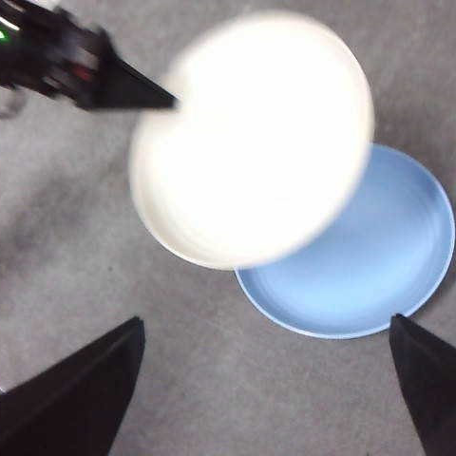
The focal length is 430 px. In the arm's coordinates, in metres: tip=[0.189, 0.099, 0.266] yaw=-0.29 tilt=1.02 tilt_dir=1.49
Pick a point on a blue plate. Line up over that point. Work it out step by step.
Blue plate: at (373, 261)
Spot straight below the gripper: (372, 452)
Offset right in the picture ≈ 0.024 m
Offset up in the picture ≈ 0.150 m
Picture right, in the arm's axes = (cos(yaw), sin(yaw)) = (cos(-0.29), sin(-0.29)) = (0.958, -0.286)
Picture up, in the arm's axes = (-sin(yaw), cos(yaw)) = (0.286, 0.958)
Move = offset right · picture right + offset up · picture up = 0.024 · (0.958, -0.286) + 0.150 · (0.286, 0.958) = (0.066, 0.137) m
Goal = tip + move = (0.189, 0.099) + (0.066, 0.137) = (0.255, 0.236) m
Distance to move = √(0.066² + 0.137²) = 0.152 m
Lined up to begin with (within 0.02 m)? 0.152 ≥ 0.02, so no
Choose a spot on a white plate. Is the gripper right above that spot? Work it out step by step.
White plate: at (251, 138)
Spot straight below the gripper: (372, 452)
Offset right in the picture ≈ -0.050 m
Offset up in the picture ≈ 0.206 m
Picture right, in the arm's axes = (cos(yaw), sin(yaw)) = (cos(-0.29), sin(-0.29)) = (0.958, -0.286)
Picture up, in the arm's axes = (-sin(yaw), cos(yaw)) = (0.286, 0.958)
Move = offset right · picture right + offset up · picture up = -0.050 · (0.958, -0.286) + 0.206 · (0.286, 0.958) = (0.011, 0.212) m
Goal = tip + move = (0.189, 0.099) + (0.011, 0.212) = (0.200, 0.311) m
Distance to move = √(0.011² + 0.212²) = 0.212 m
Lined up (within 0.02 m)? 0.212 ≥ 0.02, so no
